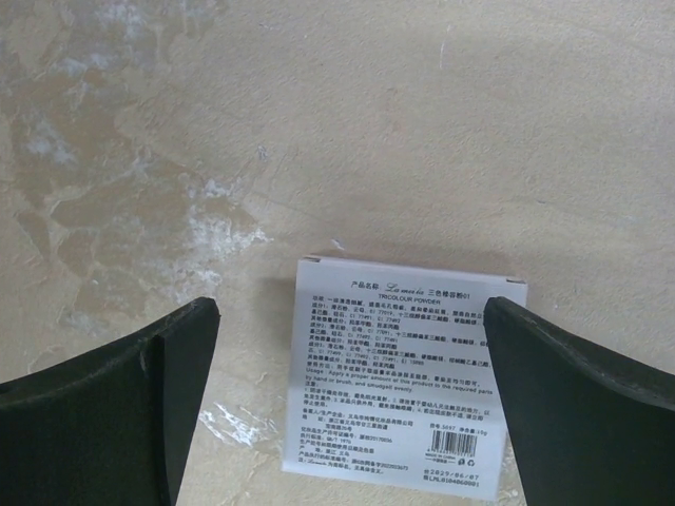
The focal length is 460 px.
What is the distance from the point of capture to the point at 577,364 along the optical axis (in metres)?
0.088

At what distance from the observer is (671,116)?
152 millimetres

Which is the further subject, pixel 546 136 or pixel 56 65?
pixel 56 65

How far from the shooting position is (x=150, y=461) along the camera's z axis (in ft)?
0.337

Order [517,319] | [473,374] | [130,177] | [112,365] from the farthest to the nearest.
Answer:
[130,177]
[473,374]
[517,319]
[112,365]

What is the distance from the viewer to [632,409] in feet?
0.228

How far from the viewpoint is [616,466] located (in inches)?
2.90

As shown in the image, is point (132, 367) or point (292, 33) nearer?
point (132, 367)

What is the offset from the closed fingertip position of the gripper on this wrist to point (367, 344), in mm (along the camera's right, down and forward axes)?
(6, 14, 9)

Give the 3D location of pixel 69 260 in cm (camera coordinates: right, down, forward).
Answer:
(-10.6, 0.3, 18.4)

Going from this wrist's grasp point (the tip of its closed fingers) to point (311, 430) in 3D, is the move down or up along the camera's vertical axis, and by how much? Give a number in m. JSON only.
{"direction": "down", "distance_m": 0.047}

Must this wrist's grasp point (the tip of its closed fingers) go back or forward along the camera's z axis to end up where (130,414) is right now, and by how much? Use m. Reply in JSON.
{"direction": "back", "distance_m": 0.056}

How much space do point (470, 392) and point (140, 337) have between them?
10.8 centimetres

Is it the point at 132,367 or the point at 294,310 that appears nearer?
the point at 132,367

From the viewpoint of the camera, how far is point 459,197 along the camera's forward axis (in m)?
0.164

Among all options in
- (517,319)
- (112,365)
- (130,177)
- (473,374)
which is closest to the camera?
(112,365)

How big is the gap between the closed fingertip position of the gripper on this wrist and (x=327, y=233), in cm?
3.4

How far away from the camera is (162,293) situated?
0.181m

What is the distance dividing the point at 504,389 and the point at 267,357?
8.9 cm

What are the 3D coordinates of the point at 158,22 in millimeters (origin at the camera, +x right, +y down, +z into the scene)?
(-66, -86, 173)

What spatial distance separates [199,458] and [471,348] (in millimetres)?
116

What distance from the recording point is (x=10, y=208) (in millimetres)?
186

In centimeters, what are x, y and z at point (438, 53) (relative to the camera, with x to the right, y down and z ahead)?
(3.6, -7.1, 16.1)

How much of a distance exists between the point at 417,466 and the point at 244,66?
0.517 ft

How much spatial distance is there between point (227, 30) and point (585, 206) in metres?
0.144

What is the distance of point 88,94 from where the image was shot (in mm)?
178

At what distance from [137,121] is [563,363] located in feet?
0.543
